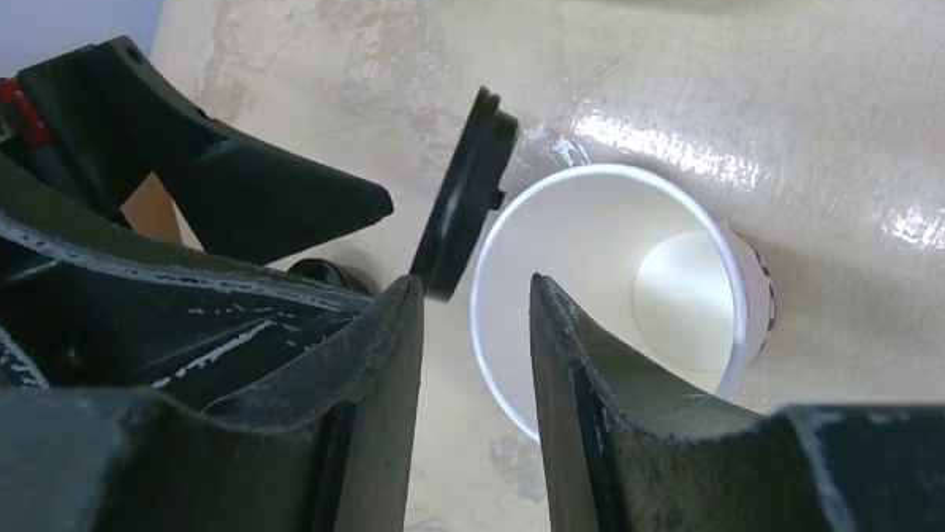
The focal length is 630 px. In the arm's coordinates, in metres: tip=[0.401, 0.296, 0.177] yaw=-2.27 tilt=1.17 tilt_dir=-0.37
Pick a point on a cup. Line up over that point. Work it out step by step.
Cup: pixel (668, 282)
Going straight down, the gripper lands at: (697, 305)
Offset right in the image ~ -0.012 m
Offset up in the image ~ 0.011 m
Image right, in the arm's axes = (cos(yaw), sin(yaw)) = (cos(-2.27), sin(-2.27)) = (-0.644, -0.765)
Image up, in the arm's axes = (-sin(yaw), cos(yaw)) = (0.765, -0.644)
Move = offset right * image right + offset up * image up = -0.012 * (-0.644, -0.765) + 0.011 * (0.765, -0.644) = (0.016, 0.002) m
Goal = tip + move = (0.401, 0.296) + (0.016, 0.002) = (0.417, 0.298) m
Length of the move = sqrt(0.016**2 + 0.002**2) = 0.016 m
Lined up before the move (within 0.02 m)? 0.016 < 0.02, so yes
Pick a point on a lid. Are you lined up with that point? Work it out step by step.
Lid: pixel (469, 192)
Going straight down, the gripper lands at: (697, 305)
Offset right in the image ~ -0.048 m
Offset up in the image ~ 0.040 m
Image right, in the arm's axes = (cos(yaw), sin(yaw)) = (cos(-2.27), sin(-2.27)) = (-0.644, -0.765)
Image up, in the arm's axes = (-sin(yaw), cos(yaw)) = (0.765, -0.644)
Move = offset right * image right + offset up * image up = -0.048 * (-0.644, -0.765) + 0.040 * (0.765, -0.644) = (0.062, 0.011) m
Goal = tip + move = (0.401, 0.296) + (0.062, 0.011) = (0.463, 0.307) m
Length of the move = sqrt(0.062**2 + 0.011**2) = 0.063 m
Lined up (within 0.02 m)? 0.063 >= 0.02, so no
